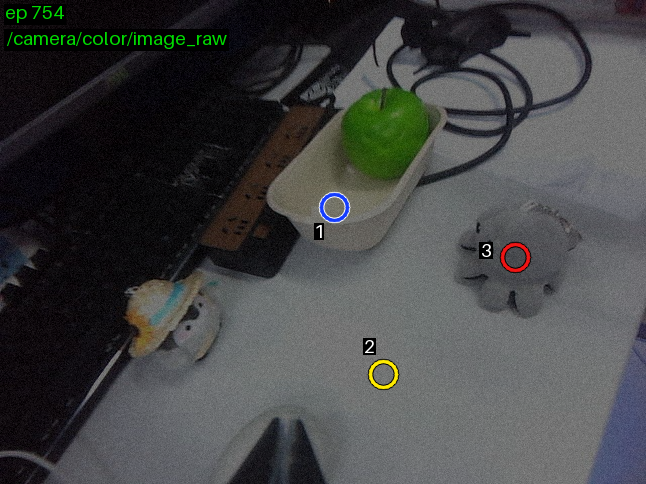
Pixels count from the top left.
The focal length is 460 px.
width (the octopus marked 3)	0.073 metres
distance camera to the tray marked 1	0.430 metres
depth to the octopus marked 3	0.313 metres
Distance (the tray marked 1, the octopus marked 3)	0.176 metres
